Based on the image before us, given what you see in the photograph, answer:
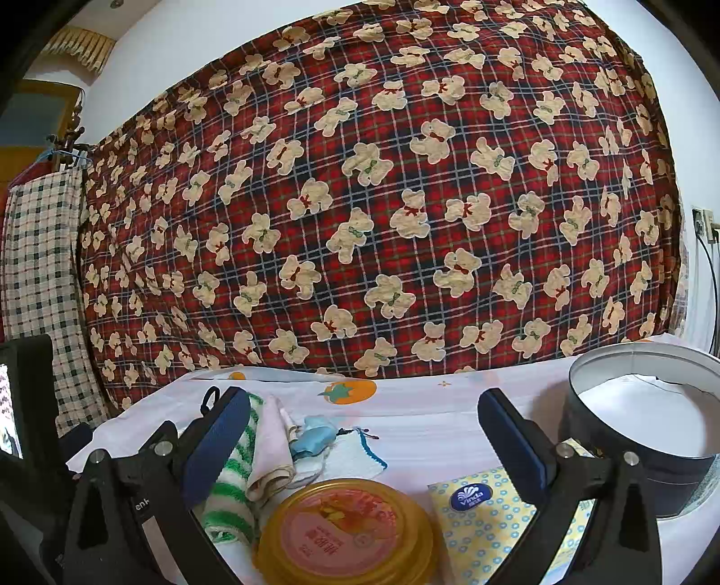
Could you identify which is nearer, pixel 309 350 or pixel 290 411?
pixel 290 411

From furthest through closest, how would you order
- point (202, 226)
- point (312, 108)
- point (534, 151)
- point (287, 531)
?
point (202, 226)
point (312, 108)
point (534, 151)
point (287, 531)

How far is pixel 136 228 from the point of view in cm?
49.1

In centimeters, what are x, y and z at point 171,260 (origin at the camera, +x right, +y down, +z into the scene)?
(-40.9, -10.6, 48.1)

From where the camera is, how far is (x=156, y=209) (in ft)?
1.538

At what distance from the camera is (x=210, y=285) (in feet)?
1.554

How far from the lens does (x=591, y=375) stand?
0.911ft

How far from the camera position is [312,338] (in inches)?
18.27

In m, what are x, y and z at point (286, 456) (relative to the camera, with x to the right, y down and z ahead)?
(-0.062, 0.118, 0.195)

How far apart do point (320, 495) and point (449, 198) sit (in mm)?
397

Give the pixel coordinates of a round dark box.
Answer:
(648, 432)

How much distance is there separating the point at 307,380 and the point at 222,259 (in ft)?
0.903

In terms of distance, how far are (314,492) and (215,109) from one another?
0.669 meters

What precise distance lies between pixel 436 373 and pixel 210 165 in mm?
584

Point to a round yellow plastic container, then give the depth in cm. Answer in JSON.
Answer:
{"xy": [347, 531], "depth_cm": 12.8}

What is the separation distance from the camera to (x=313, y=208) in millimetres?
408

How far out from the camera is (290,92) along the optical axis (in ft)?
1.270

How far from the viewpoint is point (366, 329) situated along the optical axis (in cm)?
44.2

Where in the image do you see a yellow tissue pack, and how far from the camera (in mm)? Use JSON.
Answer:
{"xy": [486, 518], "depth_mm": 117}

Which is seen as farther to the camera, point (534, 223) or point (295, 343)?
point (295, 343)
